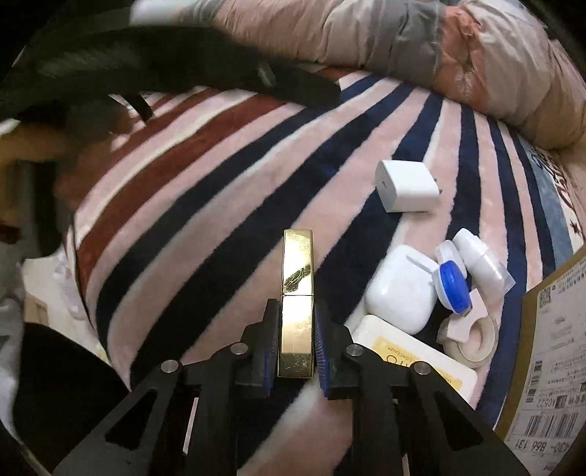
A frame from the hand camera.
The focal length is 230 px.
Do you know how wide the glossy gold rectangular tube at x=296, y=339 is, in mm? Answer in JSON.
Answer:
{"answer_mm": 17}
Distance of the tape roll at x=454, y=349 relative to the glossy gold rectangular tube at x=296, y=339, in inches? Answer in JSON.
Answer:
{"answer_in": 3.7}
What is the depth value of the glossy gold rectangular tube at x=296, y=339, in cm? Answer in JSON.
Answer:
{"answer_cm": 10.9}
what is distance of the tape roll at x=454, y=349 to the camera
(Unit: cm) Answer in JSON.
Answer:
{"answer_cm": 9.6}
